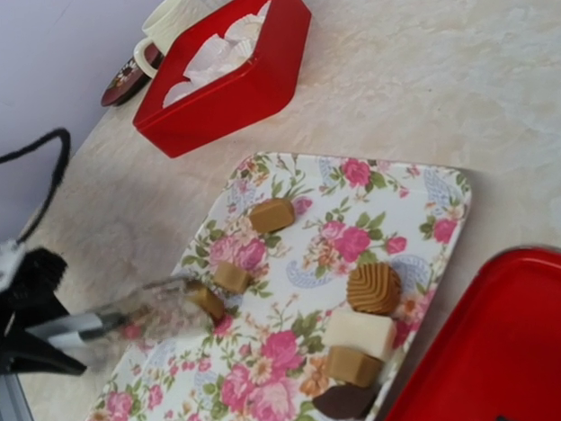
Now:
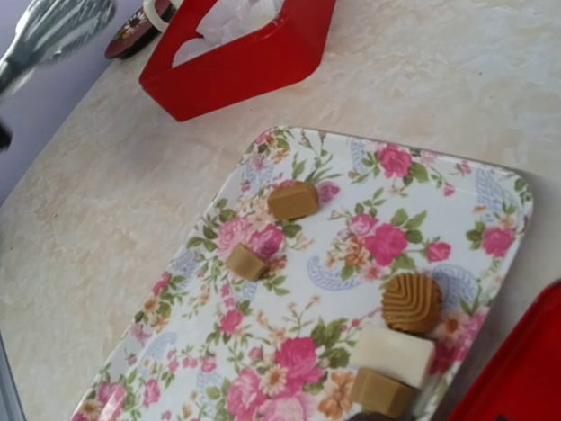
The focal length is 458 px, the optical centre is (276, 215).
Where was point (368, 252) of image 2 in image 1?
[337, 252]
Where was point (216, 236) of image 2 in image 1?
[207, 254]
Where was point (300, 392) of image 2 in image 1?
[284, 378]
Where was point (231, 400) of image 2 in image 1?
[225, 393]
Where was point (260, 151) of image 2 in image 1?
[243, 176]
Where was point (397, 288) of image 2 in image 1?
[359, 276]
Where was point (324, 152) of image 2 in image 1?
[297, 172]
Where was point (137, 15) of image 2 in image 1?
[129, 64]
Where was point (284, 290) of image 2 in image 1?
[267, 292]
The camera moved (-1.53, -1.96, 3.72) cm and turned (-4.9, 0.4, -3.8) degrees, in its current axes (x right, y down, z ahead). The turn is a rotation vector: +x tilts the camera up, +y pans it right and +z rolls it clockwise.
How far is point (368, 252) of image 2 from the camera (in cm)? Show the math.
Same point in image 1: (337, 252)
Lens distortion: small
Corrected for the turn = (337, 252) rotated by (4.9, -0.4, 3.8) degrees = (332, 217)
Parallax in x = 332 - 368 = -36 px
Pixels from centre = 332 - 276 = 56 px
Depth = (focal length · move right - pixels from centre · move ahead) / parallax = (458 · (-1.53) - 56 · 3.72) / (-36) = (-700.74 - 208.32) / (-36) = -909.06 / (-36) = 25.3 cm
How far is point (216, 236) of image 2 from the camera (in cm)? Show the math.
Same point in image 1: (207, 254)
Lens distortion: small
Corrected for the turn = (207, 254) rotated by (4.9, -0.4, 3.8) degrees = (203, 210)
Parallax in y = 210 - 236 = -26 px
Pixels from centre = 210 - 215 = -5 px
Depth = (focal length · move down - pixels from centre · move ahead) / parallax = (458 · (-1.96) - (-5) · 3.72) / (-26) = (-897.68 - (-18.6)) / (-26) = -879.08 / (-26) = 33.8 cm
